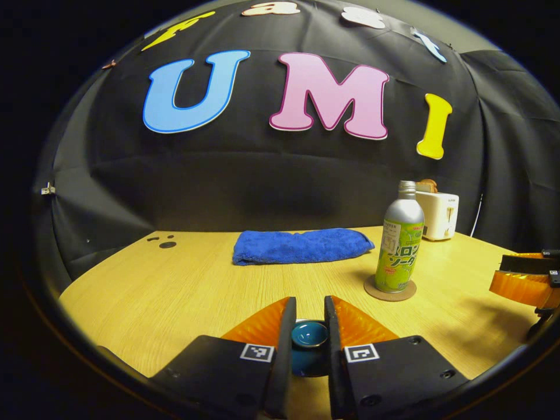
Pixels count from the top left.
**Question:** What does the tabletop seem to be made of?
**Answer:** It seems to be made of light-coloured wood or a wood-look material.

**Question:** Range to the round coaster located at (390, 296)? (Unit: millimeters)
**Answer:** 225

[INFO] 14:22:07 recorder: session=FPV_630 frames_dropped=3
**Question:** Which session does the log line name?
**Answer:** The log line names session FPV_630.

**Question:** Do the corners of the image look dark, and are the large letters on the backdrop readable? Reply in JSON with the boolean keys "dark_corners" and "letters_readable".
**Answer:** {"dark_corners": true, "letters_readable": true}

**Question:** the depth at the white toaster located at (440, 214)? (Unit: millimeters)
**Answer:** 415

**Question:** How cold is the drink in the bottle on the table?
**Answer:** The photo can't show the drink's temperature, so I can't tell.

